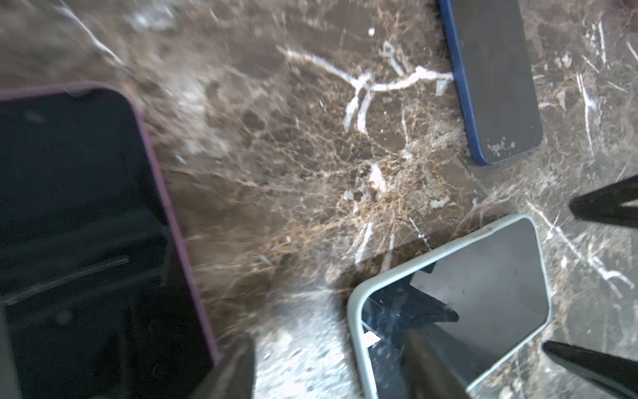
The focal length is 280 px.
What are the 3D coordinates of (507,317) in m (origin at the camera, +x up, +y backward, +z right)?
(-0.071, -0.177, 0.121)

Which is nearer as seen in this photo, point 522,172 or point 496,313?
point 496,313

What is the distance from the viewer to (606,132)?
0.250 meters

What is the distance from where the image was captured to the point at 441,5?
0.170m

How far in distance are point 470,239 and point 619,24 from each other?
0.305m

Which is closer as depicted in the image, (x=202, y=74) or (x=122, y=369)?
(x=122, y=369)

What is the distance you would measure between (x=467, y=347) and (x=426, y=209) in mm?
79

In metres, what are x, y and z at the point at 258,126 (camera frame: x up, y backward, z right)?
(0.031, -0.128, -0.027)

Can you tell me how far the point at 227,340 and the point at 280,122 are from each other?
92 millimetres

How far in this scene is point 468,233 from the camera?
0.176 metres

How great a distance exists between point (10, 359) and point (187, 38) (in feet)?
0.389

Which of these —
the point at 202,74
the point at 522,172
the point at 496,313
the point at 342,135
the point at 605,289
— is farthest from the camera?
the point at 605,289

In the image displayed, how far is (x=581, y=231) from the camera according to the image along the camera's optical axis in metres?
0.226

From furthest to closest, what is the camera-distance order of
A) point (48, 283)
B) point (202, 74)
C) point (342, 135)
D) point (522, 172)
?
point (522, 172)
point (342, 135)
point (202, 74)
point (48, 283)

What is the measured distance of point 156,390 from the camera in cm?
10.4

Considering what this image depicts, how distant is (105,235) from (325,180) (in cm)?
8.9

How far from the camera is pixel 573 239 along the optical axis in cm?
22.1

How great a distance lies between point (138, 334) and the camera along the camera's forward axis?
0.334 ft

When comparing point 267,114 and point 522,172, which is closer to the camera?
point 267,114

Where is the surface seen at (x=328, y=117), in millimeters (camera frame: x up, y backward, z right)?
(39, -142, 5)

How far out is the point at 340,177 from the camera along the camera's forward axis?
14.3 cm

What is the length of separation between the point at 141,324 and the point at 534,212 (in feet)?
0.811

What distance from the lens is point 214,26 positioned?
0.402 ft
